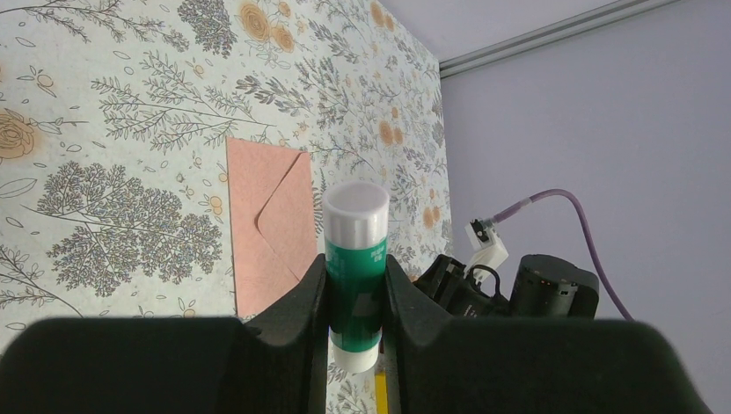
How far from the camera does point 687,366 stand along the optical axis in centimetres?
60.8

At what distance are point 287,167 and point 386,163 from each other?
0.217m

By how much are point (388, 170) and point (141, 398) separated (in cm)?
56.7

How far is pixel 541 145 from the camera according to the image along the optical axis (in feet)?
2.501

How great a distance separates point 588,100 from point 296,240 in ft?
2.100

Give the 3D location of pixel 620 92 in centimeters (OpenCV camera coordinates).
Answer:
(47.0, -21.1, 69.2)

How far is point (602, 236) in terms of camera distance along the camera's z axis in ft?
2.274

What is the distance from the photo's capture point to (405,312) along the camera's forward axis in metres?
0.086

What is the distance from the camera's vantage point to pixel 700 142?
62.4cm

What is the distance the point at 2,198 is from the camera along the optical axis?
0.214m

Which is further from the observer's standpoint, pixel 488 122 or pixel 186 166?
pixel 488 122

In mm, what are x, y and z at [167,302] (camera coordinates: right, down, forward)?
(-150, 73, 284)

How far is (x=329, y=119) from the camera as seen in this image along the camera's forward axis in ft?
1.576

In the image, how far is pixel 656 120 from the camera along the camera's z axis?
65.9 cm

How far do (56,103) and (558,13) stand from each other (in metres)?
0.792

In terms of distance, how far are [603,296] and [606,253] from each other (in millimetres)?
79

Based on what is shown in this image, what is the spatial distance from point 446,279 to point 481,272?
47 millimetres

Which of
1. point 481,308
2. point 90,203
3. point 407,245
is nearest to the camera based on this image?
point 90,203

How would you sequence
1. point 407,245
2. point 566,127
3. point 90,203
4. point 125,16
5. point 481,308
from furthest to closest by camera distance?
point 566,127, point 407,245, point 481,308, point 125,16, point 90,203

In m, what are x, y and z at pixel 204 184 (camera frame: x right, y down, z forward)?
(-0.138, -0.020, 0.322)

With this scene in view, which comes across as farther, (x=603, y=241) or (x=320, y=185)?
(x=603, y=241)

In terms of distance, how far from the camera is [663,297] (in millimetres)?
636
